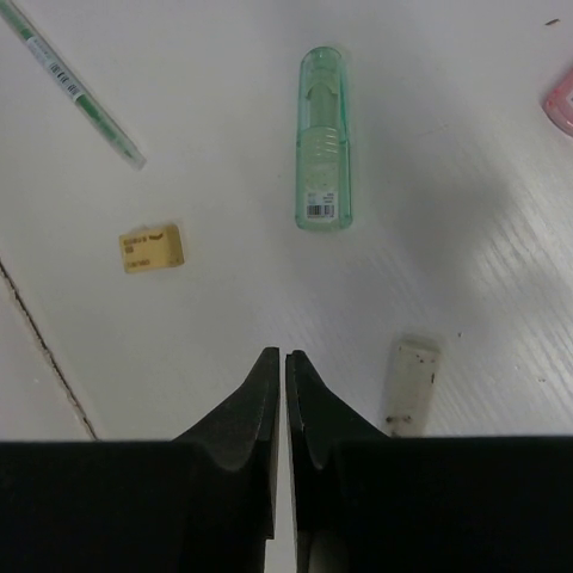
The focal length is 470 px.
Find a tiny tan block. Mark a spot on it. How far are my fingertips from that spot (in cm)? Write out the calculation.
Where the fingertips would meet: pixel (281, 360), depth ≈ 14.9 cm
Tiny tan block: pixel (151, 250), depth ≈ 25.8 cm
Ahead = object depth − fingertip depth = 25.8 − 14.9 = 10.9 cm
Right of the fingertips ≈ -7.4 cm
Down from the fingertips ≈ -4.5 cm
Straight-line distance = √(ahead² + right² + down²) = √(10.9² + (-7.4)² + (-4.5)²) = 13.9 cm
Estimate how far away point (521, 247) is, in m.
0.207
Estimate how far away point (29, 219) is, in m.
0.297
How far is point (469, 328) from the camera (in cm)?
21.9
